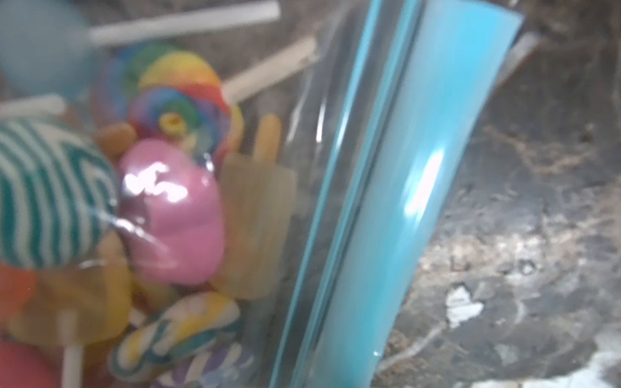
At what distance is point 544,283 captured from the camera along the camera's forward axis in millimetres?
86

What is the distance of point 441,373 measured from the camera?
9.3 cm

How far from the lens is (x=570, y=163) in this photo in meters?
0.078

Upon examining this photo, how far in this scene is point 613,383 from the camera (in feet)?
0.308

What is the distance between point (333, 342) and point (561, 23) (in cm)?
7.4

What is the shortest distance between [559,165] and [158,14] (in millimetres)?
82

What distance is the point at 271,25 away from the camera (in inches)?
2.75

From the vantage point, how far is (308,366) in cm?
8.9

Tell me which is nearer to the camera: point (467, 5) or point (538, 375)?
point (467, 5)

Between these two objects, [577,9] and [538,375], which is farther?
[538,375]

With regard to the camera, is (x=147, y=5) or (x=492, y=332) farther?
(x=492, y=332)

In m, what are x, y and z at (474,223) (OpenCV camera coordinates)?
(0.035, 0.007, 0.082)

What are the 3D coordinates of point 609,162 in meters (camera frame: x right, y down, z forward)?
(0.060, -0.005, 0.079)

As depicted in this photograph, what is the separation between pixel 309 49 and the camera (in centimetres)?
7.1

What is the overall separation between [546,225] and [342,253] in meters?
0.044

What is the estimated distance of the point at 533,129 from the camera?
0.251 feet

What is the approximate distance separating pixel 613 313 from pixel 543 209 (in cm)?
3.2

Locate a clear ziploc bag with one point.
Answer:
[367, 245]
